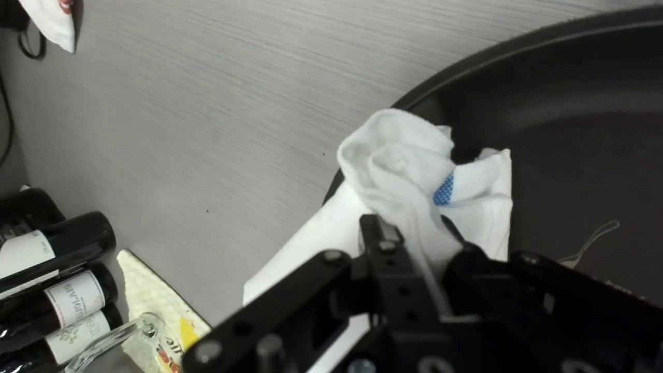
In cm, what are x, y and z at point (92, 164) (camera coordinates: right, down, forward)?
(-34.8, -3.5, 55.5)

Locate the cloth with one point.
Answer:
[479,207]

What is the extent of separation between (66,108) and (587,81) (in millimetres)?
634

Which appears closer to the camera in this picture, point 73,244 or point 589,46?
point 589,46

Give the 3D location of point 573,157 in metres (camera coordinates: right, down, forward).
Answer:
(0.122, -0.016, 0.192)

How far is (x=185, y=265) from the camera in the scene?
18.69 inches

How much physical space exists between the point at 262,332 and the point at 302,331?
0.57 inches

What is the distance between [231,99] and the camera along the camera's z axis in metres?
0.331

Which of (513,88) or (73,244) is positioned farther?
(73,244)

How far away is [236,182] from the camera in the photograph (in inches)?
14.30

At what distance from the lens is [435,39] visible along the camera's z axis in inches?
8.42

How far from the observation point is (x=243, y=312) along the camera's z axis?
0.095 meters

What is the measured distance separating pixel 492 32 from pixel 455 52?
0.021 m

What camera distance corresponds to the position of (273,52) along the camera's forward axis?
0.287 m

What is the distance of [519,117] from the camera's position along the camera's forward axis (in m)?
0.199

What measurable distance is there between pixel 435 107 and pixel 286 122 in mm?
133

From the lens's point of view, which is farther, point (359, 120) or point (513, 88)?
point (359, 120)

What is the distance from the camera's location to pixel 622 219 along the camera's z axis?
188 millimetres
